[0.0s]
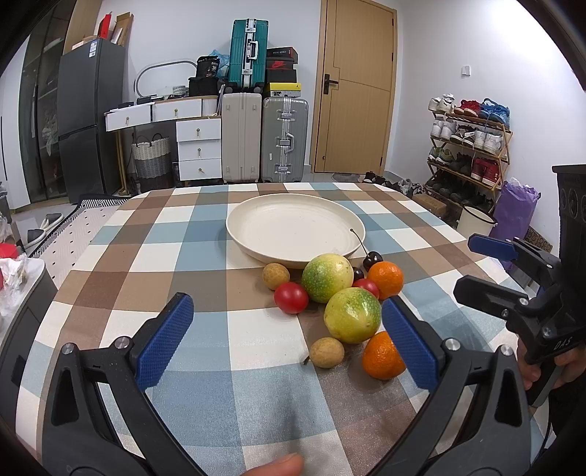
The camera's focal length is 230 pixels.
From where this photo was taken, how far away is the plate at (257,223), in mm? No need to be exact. ~395mm
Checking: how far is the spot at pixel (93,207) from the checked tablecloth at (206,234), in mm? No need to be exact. ~1998mm
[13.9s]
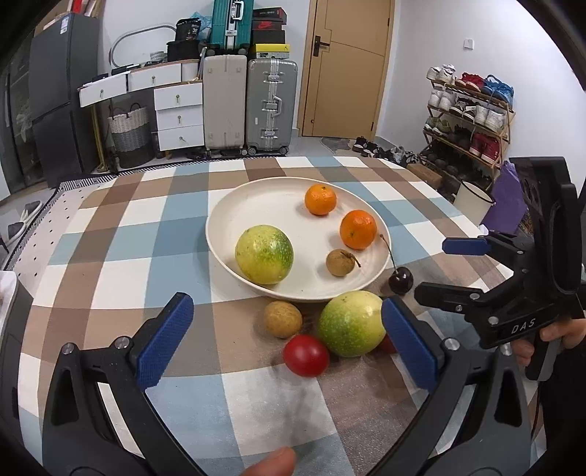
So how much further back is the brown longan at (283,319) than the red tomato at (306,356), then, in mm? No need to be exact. ~24mm
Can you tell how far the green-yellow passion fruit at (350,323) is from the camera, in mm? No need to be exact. ~151mm
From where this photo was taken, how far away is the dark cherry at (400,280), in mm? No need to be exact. ~221mm
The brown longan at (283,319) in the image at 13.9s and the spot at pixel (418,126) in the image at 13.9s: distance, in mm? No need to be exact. ~2685mm
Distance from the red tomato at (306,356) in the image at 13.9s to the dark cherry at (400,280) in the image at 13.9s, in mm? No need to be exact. ~138mm
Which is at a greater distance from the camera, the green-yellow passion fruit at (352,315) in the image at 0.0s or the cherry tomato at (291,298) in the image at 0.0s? The cherry tomato
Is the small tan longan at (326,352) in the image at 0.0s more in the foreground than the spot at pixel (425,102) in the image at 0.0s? Yes
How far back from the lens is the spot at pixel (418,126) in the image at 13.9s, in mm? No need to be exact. ~2034mm
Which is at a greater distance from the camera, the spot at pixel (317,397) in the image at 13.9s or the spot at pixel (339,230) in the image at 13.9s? The spot at pixel (339,230) in the image at 13.9s
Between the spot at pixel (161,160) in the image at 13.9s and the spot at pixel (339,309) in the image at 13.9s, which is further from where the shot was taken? The spot at pixel (161,160) in the image at 13.9s
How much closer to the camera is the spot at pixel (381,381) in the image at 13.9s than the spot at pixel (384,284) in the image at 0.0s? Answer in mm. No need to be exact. 92mm
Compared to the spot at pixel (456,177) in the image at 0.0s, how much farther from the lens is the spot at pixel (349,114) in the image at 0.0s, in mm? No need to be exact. ~920mm
